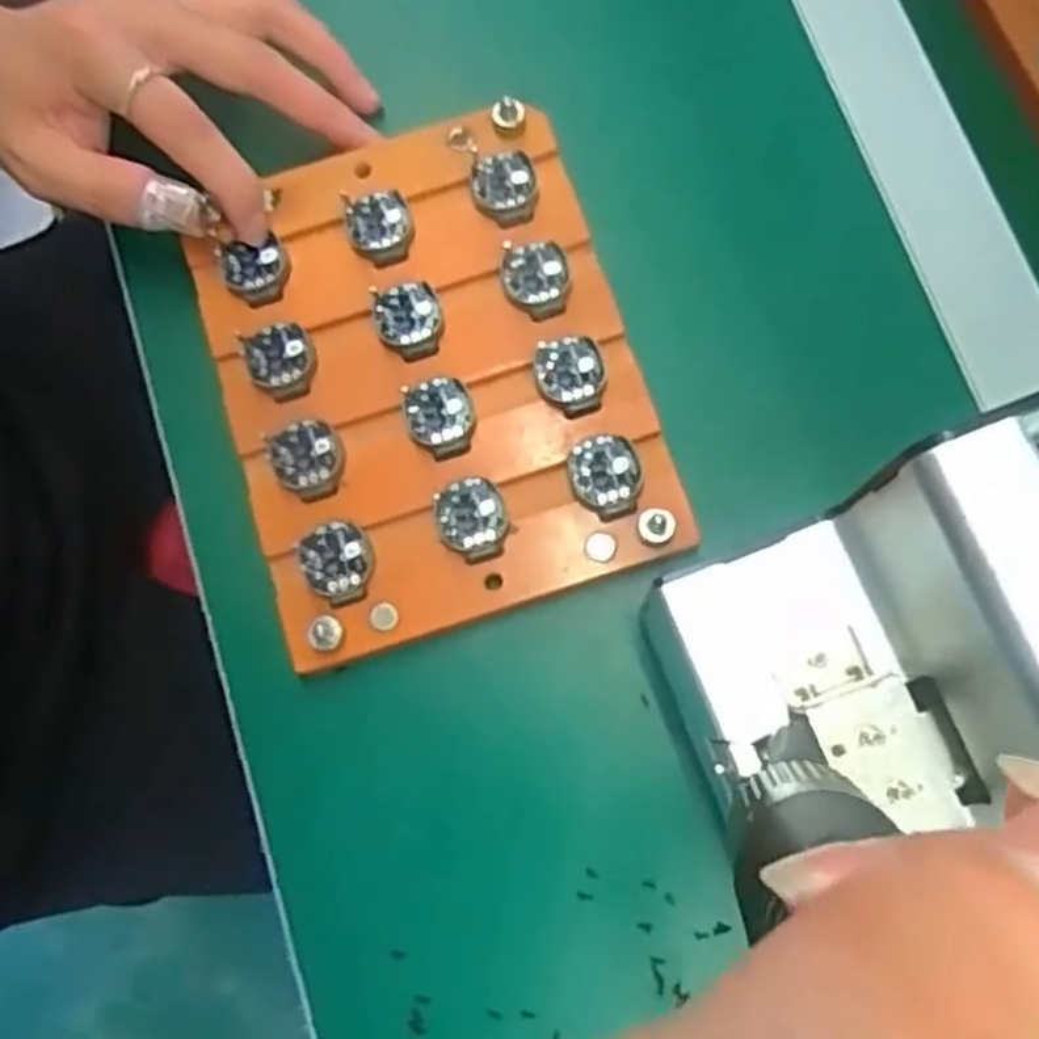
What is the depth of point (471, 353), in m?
0.35
